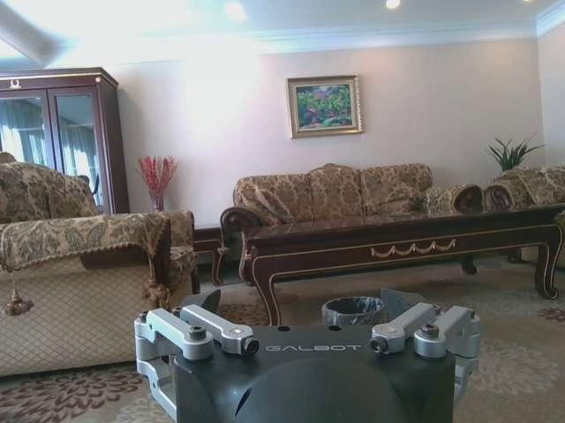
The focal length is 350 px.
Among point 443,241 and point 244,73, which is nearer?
point 443,241

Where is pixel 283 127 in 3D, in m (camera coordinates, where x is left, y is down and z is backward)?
(-0.002, -0.963, -3.756)

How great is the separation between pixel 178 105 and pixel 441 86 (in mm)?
2911

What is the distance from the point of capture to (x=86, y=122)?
322.7cm

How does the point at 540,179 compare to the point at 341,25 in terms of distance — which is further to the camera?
the point at 341,25

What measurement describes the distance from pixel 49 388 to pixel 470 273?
2.60 metres

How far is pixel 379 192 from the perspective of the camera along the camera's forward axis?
345.5 cm

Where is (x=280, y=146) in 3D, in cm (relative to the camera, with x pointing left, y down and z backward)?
(3.7, -75.3, -375.7)

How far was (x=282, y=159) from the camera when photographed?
12.343ft

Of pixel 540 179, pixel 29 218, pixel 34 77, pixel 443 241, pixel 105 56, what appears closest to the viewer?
pixel 29 218

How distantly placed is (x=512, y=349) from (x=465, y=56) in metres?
3.66

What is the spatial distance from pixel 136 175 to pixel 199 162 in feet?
2.21

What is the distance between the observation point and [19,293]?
1396mm

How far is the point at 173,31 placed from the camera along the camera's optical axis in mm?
3497

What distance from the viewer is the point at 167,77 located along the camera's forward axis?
3642 millimetres

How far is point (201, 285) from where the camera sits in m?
3.04

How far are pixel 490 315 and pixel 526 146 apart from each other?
3188 mm

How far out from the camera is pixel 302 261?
1716mm

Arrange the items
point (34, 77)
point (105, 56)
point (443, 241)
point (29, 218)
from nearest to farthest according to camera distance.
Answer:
point (29, 218)
point (443, 241)
point (34, 77)
point (105, 56)

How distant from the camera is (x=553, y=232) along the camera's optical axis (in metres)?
1.83

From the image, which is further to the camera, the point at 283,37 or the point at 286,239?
the point at 283,37

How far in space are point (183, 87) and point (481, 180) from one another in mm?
3445

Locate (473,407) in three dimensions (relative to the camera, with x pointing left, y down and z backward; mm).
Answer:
(-557, 562, -1011)
